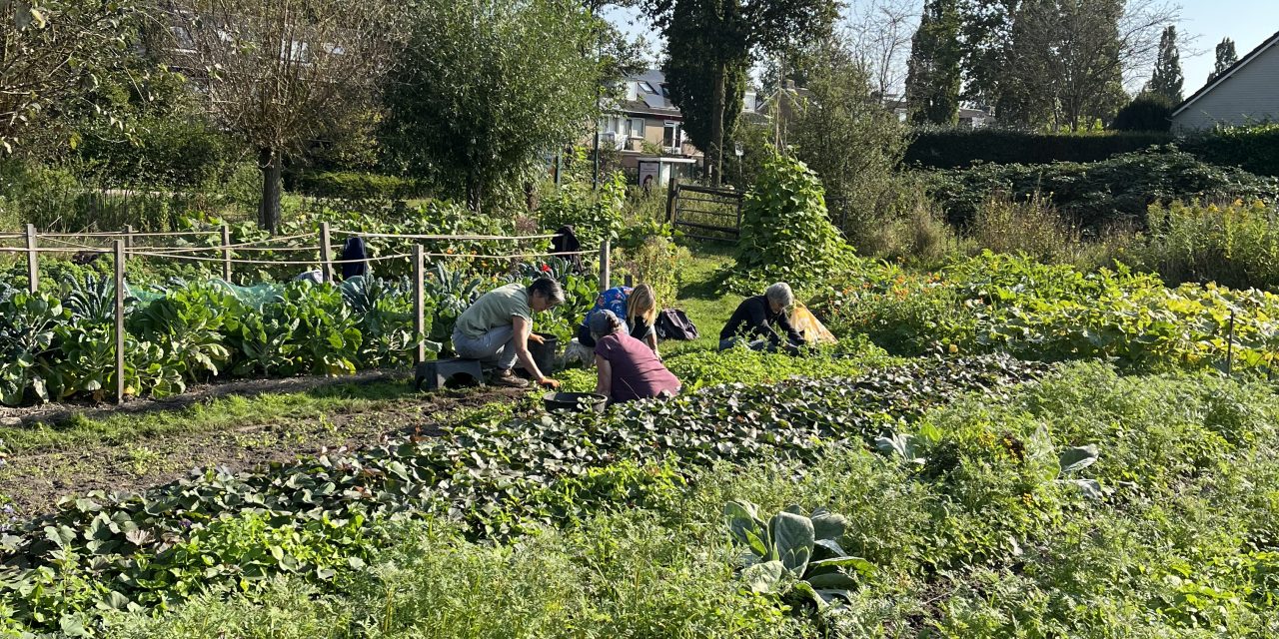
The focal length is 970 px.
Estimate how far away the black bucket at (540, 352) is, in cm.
816.4
